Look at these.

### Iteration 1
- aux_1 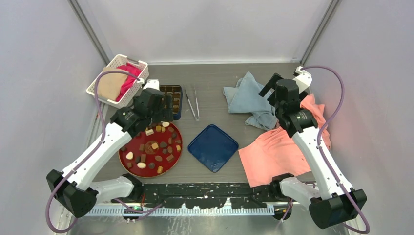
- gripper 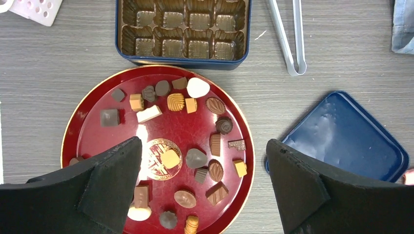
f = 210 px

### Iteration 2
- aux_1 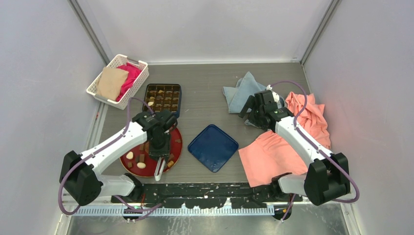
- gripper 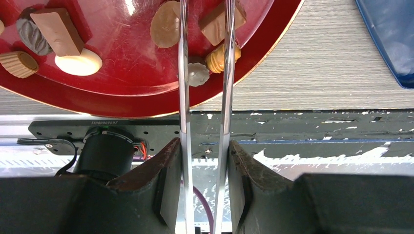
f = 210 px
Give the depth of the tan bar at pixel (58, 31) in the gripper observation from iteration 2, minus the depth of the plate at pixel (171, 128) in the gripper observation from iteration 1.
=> -18.6 cm
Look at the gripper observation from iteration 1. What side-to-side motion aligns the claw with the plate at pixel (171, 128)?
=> left: 5.6 cm
